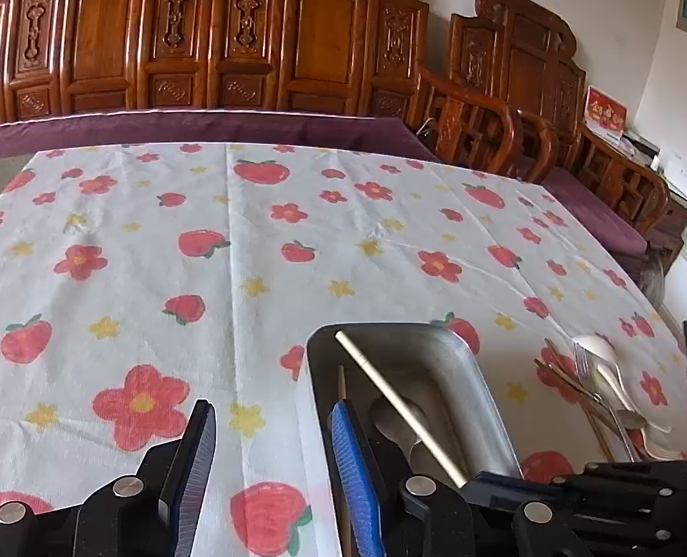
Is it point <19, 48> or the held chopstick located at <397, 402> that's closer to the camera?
The held chopstick located at <397, 402>, it seems.
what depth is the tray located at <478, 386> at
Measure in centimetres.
26.0 centimetres.
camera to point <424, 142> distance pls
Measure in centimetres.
I'd estimate 119.0 centimetres.
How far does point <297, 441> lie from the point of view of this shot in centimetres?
Looks like 25.0 centimetres.
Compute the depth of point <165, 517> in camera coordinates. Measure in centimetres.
That's 6.6 centimetres.
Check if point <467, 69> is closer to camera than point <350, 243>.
Nope.
